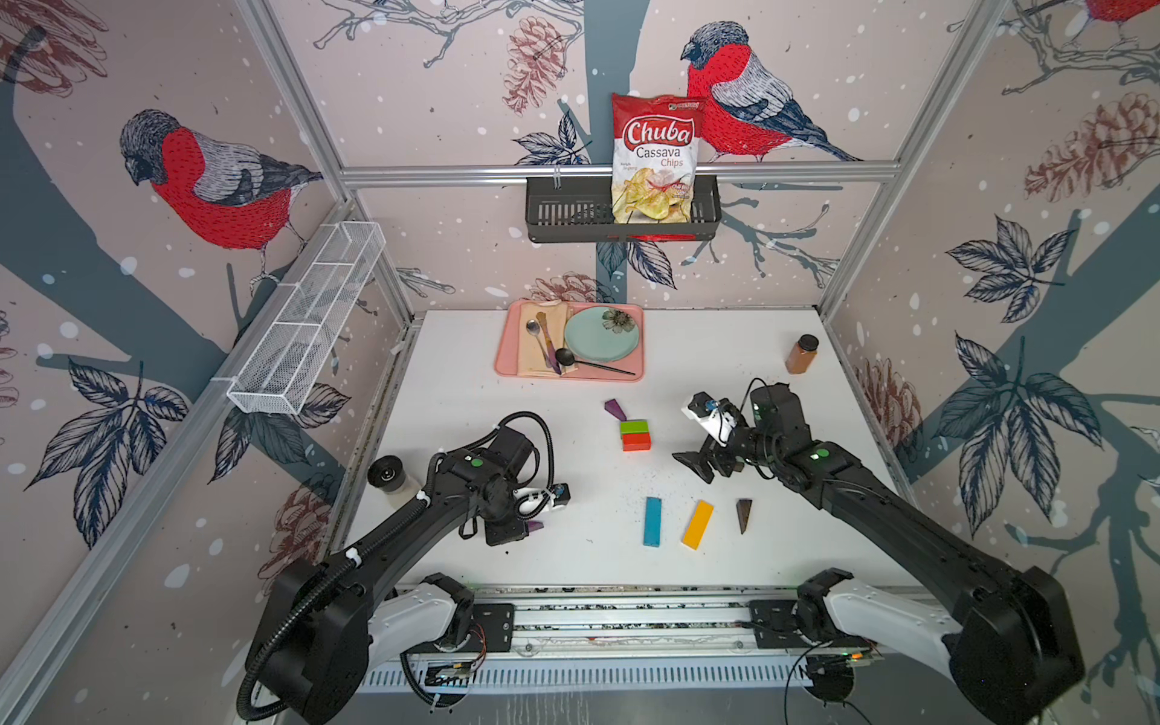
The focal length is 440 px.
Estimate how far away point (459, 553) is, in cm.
83.5
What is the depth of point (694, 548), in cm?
83.0
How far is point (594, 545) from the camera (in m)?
0.837
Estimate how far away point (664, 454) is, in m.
0.955
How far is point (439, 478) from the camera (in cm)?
57.4
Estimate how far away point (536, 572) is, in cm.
82.6
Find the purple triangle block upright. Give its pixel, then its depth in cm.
(612, 406), 100.6 cm
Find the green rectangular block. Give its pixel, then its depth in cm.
(626, 426), 98.3 cm
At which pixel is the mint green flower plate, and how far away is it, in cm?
(602, 333), 116.5 cm
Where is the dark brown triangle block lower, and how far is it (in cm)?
(744, 505), 85.9 cm
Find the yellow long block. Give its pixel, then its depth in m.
(696, 530), 0.852 m
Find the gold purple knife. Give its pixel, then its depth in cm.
(541, 315), 121.6 cm
